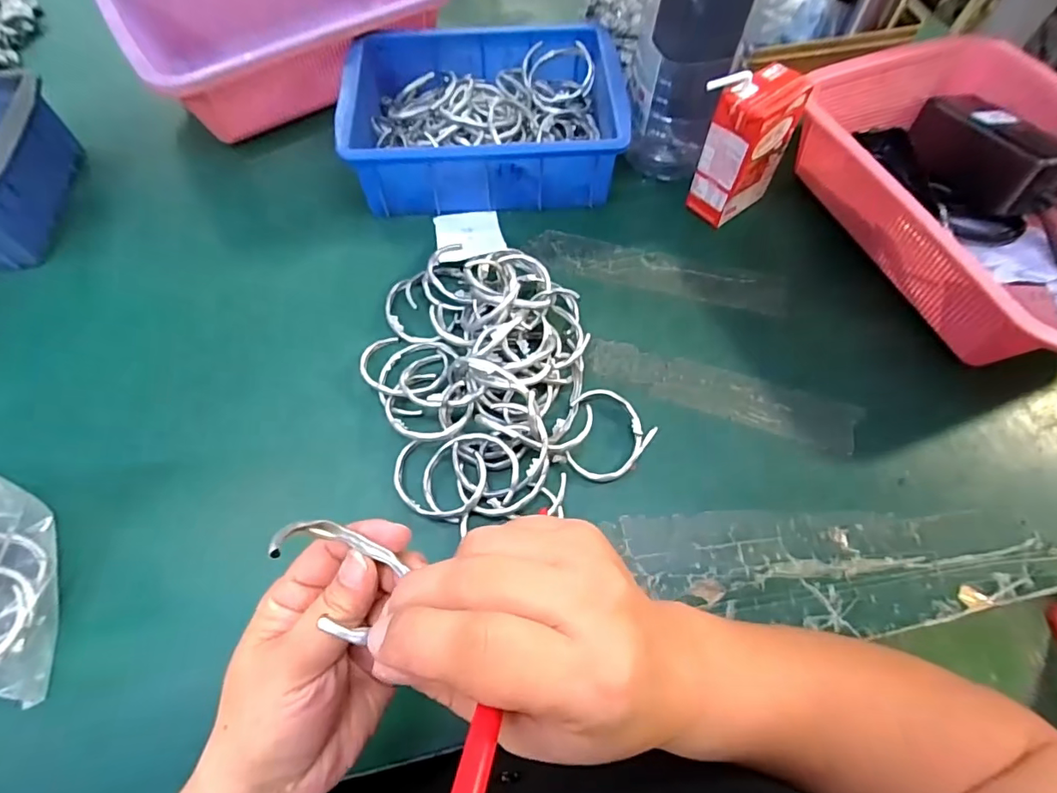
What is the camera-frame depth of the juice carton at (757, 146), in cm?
43.2
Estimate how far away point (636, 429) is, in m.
0.36
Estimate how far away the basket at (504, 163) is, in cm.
48.1
